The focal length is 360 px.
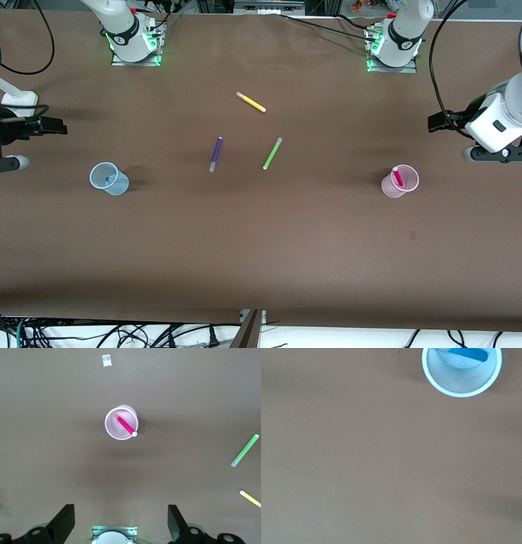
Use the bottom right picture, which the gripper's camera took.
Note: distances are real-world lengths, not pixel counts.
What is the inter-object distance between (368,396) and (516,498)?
296mm

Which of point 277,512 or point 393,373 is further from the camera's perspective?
point 277,512

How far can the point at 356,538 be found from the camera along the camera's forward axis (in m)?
0.693

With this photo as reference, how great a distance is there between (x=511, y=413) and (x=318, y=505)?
382 millimetres

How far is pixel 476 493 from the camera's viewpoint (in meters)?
0.589

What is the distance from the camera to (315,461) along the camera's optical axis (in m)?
0.623

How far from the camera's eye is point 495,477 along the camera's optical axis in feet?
1.859

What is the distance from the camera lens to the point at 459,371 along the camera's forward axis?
48.1 centimetres

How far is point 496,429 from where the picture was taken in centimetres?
52.5

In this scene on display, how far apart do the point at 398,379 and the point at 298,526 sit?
0.360 m

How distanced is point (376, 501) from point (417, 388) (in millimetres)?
226

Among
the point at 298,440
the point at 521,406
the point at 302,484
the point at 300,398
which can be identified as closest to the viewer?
the point at 521,406

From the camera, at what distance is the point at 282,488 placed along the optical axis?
66.7 cm

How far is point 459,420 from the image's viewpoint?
1.745ft

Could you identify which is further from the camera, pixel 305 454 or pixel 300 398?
pixel 305 454

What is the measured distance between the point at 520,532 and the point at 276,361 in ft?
1.612

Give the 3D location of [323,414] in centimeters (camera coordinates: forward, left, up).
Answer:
(57.5, 10.5, 5.0)

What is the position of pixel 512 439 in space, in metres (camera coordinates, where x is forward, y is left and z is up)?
(0.528, -0.186, 0.010)

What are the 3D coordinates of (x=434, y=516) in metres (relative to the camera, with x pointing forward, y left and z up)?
(0.630, -0.077, -0.124)

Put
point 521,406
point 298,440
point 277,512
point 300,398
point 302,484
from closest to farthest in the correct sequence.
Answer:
point 521,406 → point 300,398 → point 298,440 → point 302,484 → point 277,512

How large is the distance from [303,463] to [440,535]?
0.274m

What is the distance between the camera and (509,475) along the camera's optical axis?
55.9 cm

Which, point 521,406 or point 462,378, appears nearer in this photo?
point 462,378
